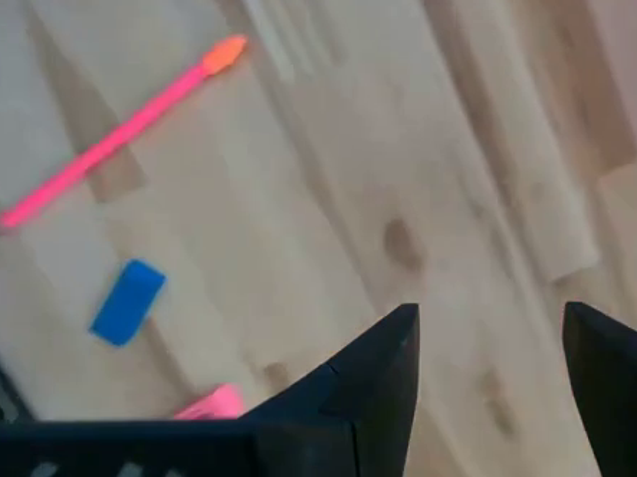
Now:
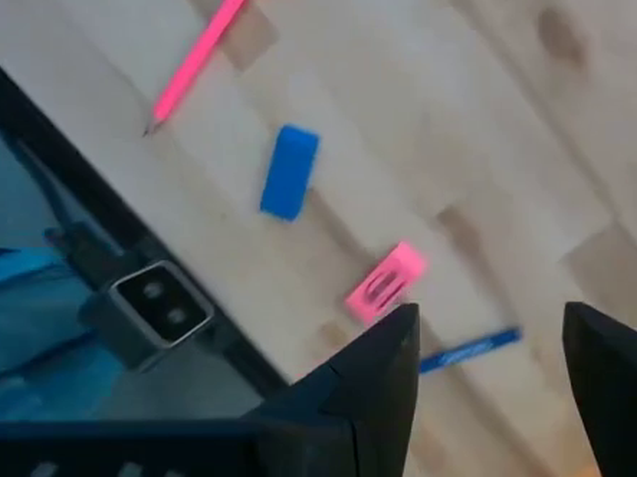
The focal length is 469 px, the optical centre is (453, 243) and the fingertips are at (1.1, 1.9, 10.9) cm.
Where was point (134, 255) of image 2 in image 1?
out of view
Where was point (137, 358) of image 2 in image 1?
out of view
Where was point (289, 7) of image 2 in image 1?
[163, 160]
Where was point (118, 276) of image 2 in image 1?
out of view
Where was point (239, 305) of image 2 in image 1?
[51, 410]
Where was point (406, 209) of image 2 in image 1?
[235, 356]
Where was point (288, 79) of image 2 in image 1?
[146, 221]
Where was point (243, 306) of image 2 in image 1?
[56, 412]
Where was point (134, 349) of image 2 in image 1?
out of view
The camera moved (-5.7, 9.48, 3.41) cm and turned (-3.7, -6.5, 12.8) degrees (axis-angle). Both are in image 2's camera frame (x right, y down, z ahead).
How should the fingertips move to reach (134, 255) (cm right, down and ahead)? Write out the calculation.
Same point in image 1: out of view, so can't triangulate
Estimated depth ~ 26.3 cm
Right of the camera ~ -18.1 cm
Down from the camera ~ 0.6 cm
From the fingertips = (right, down, depth) - fingertips = (-18.1, 0.6, 26.3) - (1.1, 1.9, 10.9) = (-19.2, -1.3, 15.4) cm
Between the fingers? no
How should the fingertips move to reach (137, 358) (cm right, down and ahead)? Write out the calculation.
Same point in image 1: out of view, so can't triangulate
Estimated depth ~ 23.4 cm
Right of the camera ~ -16.0 cm
Down from the camera ~ 5.8 cm
From the fingertips = (right, down, depth) - fingertips = (-16.0, 5.8, 23.4) - (1.1, 1.9, 10.9) = (-17.1, 3.9, 12.5) cm
Between the fingers? no
